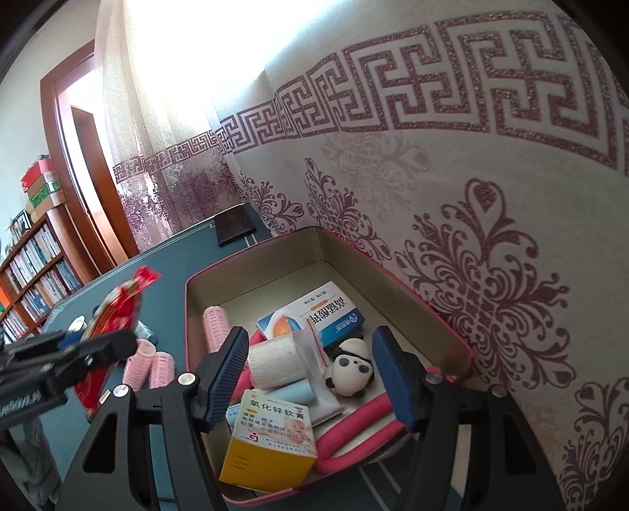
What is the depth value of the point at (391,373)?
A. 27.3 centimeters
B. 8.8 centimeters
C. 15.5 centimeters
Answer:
B
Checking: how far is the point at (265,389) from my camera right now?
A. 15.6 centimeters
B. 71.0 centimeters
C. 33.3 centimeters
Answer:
A
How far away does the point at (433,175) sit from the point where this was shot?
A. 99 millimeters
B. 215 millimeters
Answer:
A
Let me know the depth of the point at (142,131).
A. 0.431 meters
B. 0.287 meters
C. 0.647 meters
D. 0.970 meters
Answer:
A
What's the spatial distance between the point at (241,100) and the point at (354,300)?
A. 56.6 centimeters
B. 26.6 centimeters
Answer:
B
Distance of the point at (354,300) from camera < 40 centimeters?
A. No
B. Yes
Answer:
B
